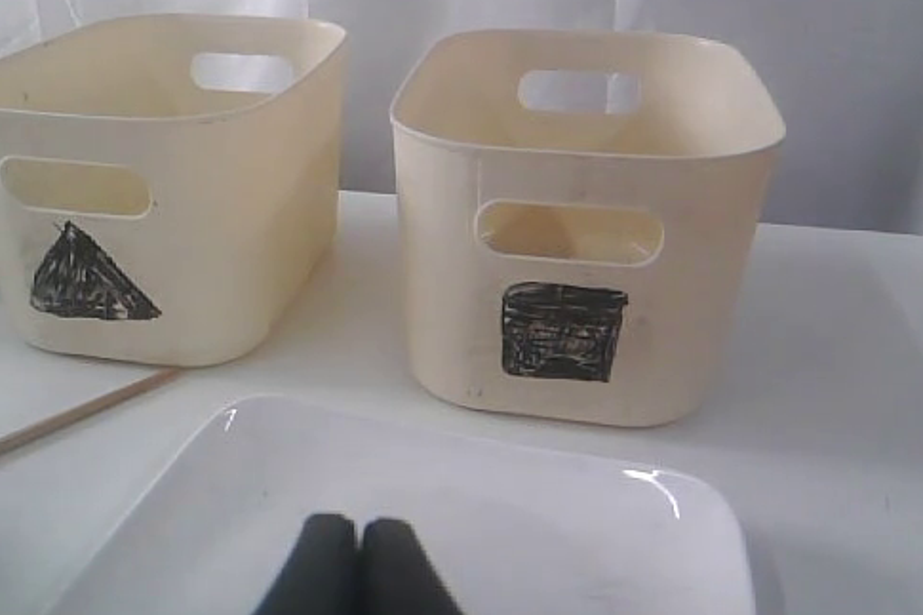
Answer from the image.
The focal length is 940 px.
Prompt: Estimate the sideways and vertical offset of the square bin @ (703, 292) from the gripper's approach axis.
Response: Right: 15 cm, down: 5 cm.

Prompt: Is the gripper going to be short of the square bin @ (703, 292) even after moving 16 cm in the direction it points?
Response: Yes.

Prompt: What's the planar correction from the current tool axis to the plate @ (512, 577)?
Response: Right: 6 cm, down: 14 cm.

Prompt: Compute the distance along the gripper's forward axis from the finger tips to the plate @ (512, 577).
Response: 21 cm.

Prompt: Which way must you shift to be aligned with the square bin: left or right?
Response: Right.

